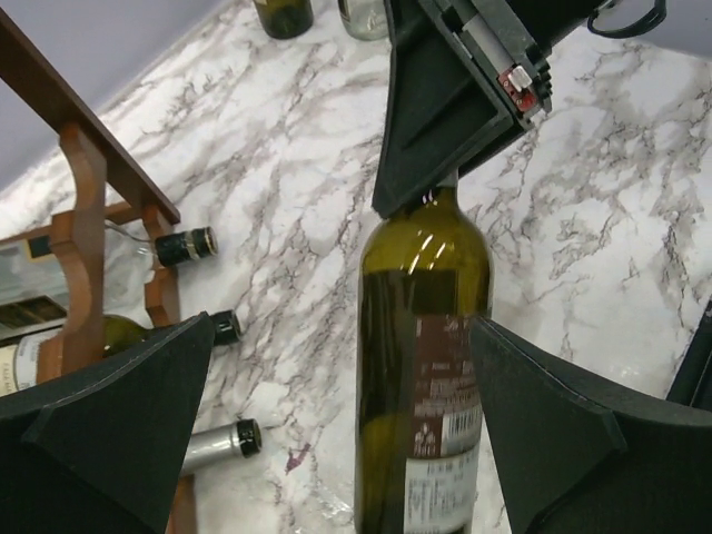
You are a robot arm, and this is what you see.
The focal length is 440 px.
Please tell me the depth of the point at (x=247, y=29) as seen from the camera. [centimeters] Round it. Answer in JSON.
Answer:
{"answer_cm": 62}
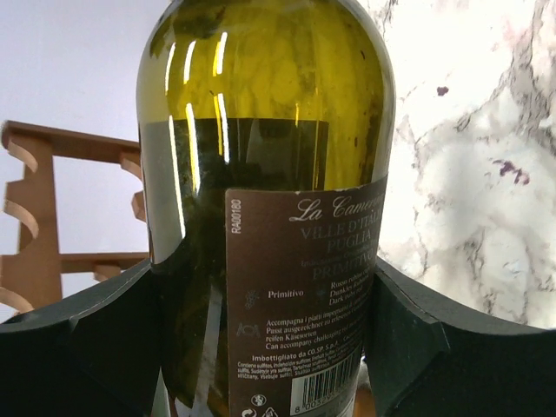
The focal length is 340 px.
Please tell me the depth of the point at (x=157, y=347) as seen from the camera. [centimeters] Round it. Answer in JSON.
Answer:
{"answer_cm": 12}
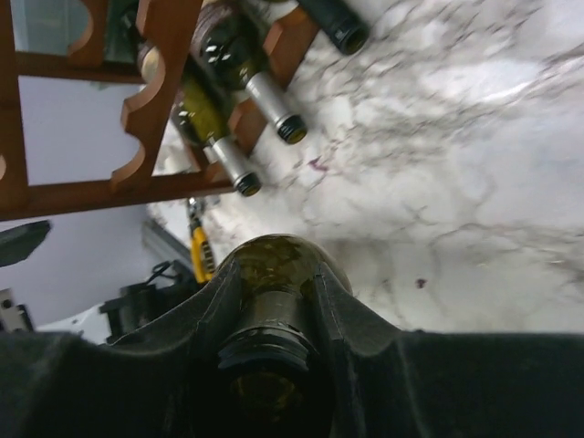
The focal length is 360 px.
Please tell me the depth of the point at (x=518, y=324) as seen from the camera. [centimeters] Round it. Answer in JSON.
Answer:
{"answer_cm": 23}
